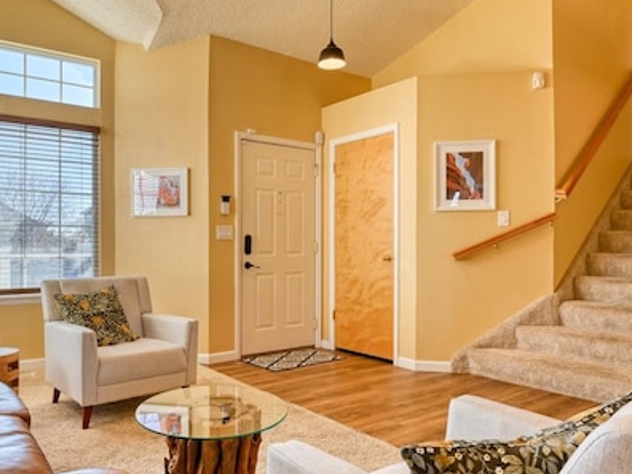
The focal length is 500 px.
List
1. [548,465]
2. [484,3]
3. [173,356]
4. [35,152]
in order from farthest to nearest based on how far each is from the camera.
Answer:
[484,3]
[35,152]
[173,356]
[548,465]

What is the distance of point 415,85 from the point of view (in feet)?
15.1

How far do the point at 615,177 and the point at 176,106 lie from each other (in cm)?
428

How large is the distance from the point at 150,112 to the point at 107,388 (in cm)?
277

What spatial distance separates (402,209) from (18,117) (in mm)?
3498

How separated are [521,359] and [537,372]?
0.17m

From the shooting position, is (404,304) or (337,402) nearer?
(337,402)

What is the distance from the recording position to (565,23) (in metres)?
4.67

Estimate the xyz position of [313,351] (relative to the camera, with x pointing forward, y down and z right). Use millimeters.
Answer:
(5120, 1164, -43)

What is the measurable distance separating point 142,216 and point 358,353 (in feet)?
8.22

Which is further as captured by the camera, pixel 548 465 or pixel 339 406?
pixel 339 406

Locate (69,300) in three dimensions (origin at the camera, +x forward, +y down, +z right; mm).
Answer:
(3264, 438, -1690)

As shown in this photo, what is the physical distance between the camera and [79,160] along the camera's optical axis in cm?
447

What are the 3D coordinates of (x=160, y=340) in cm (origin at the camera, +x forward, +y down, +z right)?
(346, 74, -111)

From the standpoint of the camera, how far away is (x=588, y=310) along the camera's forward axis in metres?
4.31

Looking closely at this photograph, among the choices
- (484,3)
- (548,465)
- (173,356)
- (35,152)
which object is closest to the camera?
(548,465)

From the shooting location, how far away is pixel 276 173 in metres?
5.08

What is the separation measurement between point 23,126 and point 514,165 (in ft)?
14.0

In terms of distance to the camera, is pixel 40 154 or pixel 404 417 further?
pixel 40 154

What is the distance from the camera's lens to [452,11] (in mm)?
5126

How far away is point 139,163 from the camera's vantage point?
4.66 m

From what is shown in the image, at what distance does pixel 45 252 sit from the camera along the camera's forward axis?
168 inches

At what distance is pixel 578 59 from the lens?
4.75 meters
